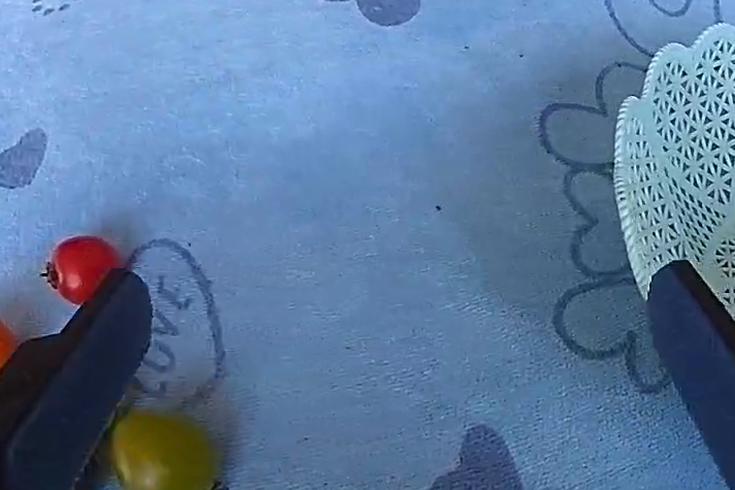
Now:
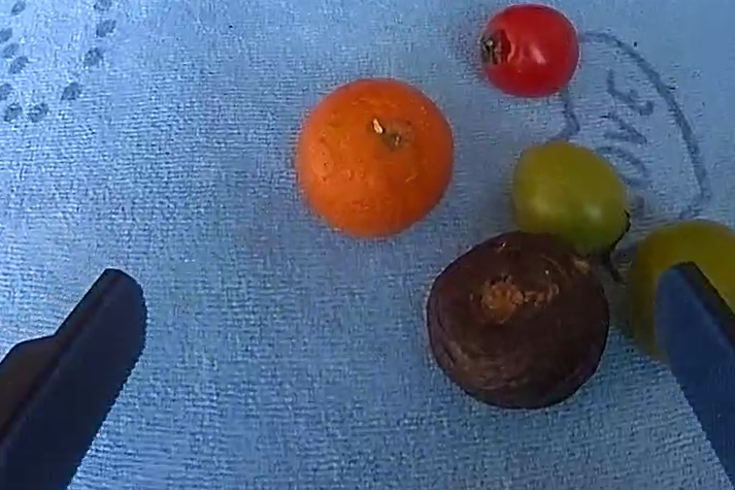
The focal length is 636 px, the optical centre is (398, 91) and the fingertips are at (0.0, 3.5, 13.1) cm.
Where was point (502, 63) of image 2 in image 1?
[57, 286]
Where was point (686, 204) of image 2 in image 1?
[198, 385]
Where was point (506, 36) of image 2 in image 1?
[55, 267]
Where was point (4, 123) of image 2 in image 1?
out of view
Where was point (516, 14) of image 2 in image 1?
[66, 248]
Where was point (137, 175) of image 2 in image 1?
out of view
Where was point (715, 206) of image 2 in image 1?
[225, 384]
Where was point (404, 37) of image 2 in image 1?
[21, 262]
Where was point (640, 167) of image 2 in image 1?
[169, 355]
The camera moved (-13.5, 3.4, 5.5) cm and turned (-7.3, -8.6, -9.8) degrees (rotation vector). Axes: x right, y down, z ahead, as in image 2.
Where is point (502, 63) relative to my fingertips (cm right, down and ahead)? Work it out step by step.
Same point in image 1: (57, 286)
Lens distortion: too large to triangulate
Depth by eye ≈ 18.0 cm
Right of the camera = (x − centre x) × depth / focal length = (502 − 398) × 18.0 / 636 = 2.9 cm
Down from the camera = (y − centre y) × depth / focal length = (63 − 91) × 18.0 / 636 = -0.8 cm
Offset = (right, down, depth) − fingertips = (2.9, -0.8, 18.0) − (0.0, 3.5, 13.1) = (2.9, -4.3, 4.9) cm
Is that point where the fingertips would close? no
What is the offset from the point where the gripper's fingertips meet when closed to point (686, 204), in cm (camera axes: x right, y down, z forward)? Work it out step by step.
Same point in image 1: (198, 385)
Lens distortion: too large to triangulate
Depth by eye ≈ 16.7 cm
Right of the camera ≈ 8.2 cm
Down from the camera ≈ 3.2 cm
Offset = (right, down, depth) − fingertips = (8.2, 3.2, 16.7) − (0.0, 3.5, 13.1) = (8.2, -0.3, 3.6) cm
Is that point where the fingertips would close? no
